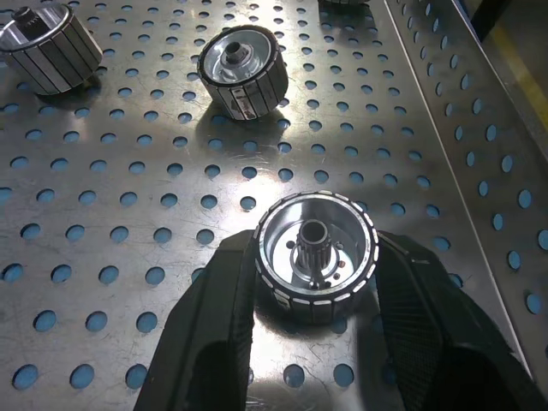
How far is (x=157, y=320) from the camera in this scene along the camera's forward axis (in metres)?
0.10

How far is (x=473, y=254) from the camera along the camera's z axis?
0.400 feet

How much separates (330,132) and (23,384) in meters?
0.14

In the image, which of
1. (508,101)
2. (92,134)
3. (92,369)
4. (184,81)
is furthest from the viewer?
(184,81)

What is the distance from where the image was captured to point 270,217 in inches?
4.43

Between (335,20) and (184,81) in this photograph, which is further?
(335,20)

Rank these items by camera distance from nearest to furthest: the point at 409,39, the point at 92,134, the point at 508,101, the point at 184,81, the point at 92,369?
the point at 92,369 < the point at 508,101 < the point at 92,134 < the point at 184,81 < the point at 409,39

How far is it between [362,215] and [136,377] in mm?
83

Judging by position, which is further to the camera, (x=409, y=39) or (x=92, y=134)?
(x=409, y=39)

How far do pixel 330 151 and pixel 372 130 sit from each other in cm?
2.6

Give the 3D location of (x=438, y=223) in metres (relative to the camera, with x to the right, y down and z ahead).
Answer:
(0.065, 0.006, 0.128)

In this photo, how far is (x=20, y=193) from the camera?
0.12 meters

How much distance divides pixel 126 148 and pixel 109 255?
4.8 centimetres

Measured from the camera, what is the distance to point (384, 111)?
159 millimetres

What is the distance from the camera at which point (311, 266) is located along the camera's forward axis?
106mm

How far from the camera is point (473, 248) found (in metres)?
0.12

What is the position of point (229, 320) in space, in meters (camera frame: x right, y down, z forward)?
(-0.009, 0.023, 0.068)

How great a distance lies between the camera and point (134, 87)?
0.516ft

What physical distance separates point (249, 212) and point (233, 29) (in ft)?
0.28

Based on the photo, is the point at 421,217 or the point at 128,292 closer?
the point at 128,292

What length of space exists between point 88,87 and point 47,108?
21mm

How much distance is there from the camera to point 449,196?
136 millimetres

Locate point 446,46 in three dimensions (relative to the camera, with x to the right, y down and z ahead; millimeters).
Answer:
(84, -78, 156)
